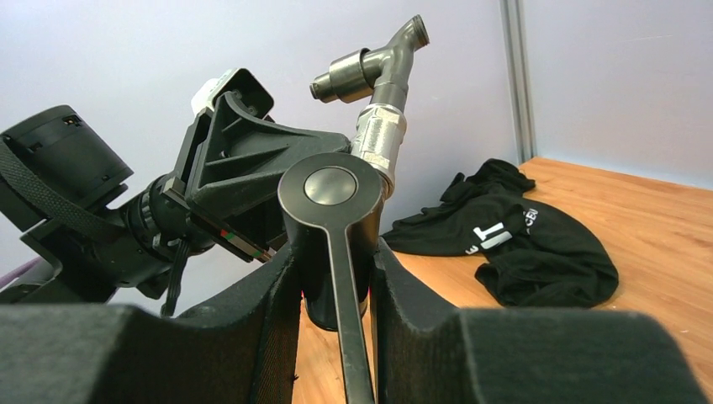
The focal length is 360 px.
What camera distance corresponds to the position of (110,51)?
0.480 meters

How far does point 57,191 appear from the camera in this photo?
0.216m

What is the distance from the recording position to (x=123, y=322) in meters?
0.039

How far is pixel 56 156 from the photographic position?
0.217 meters

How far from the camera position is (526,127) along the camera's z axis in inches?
32.70

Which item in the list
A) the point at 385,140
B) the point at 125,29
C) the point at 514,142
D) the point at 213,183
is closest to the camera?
the point at 385,140

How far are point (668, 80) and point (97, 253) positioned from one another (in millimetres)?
774

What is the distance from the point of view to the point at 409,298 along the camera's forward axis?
86mm

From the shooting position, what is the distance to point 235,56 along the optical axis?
0.549 m

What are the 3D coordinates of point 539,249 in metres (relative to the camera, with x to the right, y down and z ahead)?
(0.271, 0.072, 0.523)

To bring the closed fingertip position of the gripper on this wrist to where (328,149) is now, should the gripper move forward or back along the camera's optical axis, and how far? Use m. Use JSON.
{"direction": "forward", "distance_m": 0.027}

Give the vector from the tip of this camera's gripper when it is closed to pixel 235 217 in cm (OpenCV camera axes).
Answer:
(-6.0, -1.0, 5.3)

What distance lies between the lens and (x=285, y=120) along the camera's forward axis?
606 mm

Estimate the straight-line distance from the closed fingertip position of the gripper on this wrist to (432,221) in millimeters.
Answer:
558

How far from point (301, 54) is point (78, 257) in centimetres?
45.4

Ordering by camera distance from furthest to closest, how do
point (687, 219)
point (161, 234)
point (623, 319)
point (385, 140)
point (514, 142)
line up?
point (514, 142) → point (687, 219) → point (161, 234) → point (385, 140) → point (623, 319)

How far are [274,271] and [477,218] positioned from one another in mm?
571

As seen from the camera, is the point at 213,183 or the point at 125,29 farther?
the point at 125,29

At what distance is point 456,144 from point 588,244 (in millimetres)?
353

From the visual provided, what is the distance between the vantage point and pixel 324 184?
105 mm

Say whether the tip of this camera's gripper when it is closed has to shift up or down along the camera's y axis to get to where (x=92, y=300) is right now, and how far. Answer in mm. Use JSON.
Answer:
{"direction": "down", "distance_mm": 50}

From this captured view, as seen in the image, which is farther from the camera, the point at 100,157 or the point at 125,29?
the point at 125,29

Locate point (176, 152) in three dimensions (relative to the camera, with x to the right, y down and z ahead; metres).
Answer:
(-0.271, -0.072, 0.550)

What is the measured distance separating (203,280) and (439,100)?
561 mm

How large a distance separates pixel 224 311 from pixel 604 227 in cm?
64.4

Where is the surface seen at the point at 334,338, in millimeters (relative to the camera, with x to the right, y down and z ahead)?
(-28, 204, 530)

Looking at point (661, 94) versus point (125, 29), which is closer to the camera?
point (125, 29)
